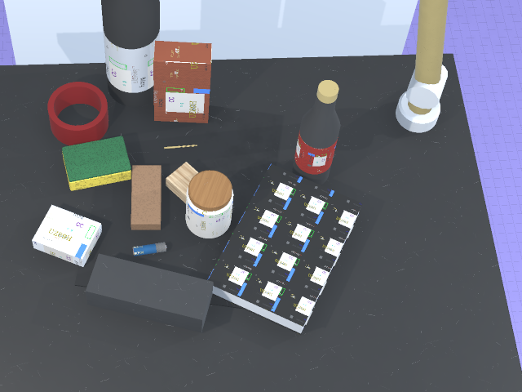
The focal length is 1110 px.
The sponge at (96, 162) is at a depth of 1.75 meters.
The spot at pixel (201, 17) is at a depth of 2.21 meters.
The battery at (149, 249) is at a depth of 1.70 meters.
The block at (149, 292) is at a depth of 1.63 meters.
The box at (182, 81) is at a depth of 1.74 meters.
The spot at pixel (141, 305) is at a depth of 1.62 meters.
